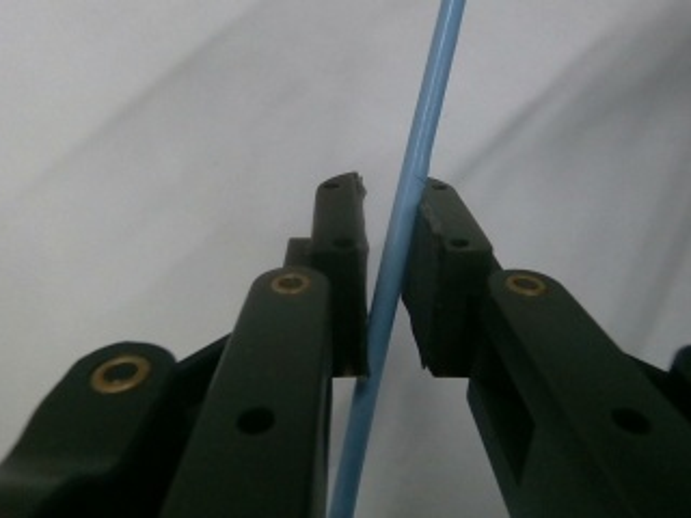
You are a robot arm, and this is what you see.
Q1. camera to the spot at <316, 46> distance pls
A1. 15.4 cm

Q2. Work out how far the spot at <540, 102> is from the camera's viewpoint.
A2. 14.5 cm

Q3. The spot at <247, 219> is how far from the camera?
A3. 13.7 cm

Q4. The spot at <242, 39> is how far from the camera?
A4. 15.6 cm

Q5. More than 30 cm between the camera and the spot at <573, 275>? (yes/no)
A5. no

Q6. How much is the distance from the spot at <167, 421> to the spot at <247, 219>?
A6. 8.3 cm

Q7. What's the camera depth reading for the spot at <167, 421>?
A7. 6.1 cm

